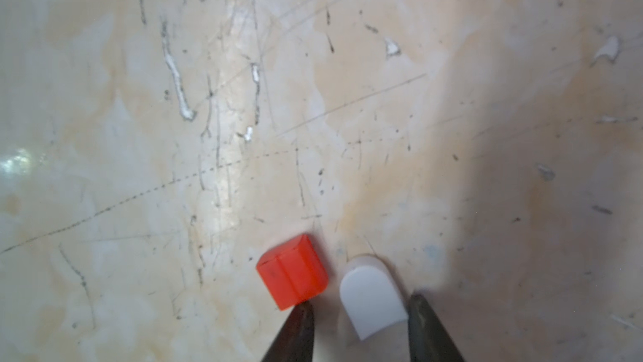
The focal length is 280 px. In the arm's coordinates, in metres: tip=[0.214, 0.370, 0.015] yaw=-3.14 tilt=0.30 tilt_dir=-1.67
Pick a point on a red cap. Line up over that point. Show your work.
Red cap: at (292, 273)
Spot straight below the gripper: (362, 313)
Gap right in the picture ≈ -0.022 m
Gap up in the picture ≈ 0.017 m
Picture right, in the arm's axes = (cos(yaw), sin(yaw)) = (cos(-3.14), sin(-3.14)) = (-1.000, -0.002)
Picture up, in the arm's axes = (-sin(yaw), cos(yaw)) = (0.002, -1.000)
Move = gap right × picture right + gap up × picture up = -0.022 × (-1.000, -0.002) + 0.017 × (0.002, -1.000) = (0.022, -0.017) m
Goal = tip + move = (0.214, 0.370) + (0.022, -0.017) = (0.236, 0.353) m
Distance to move = √(0.022² + (-0.017)²) = 0.028 m
Lined up already (within 0.02 m)? 0.028 ≥ 0.02, so no
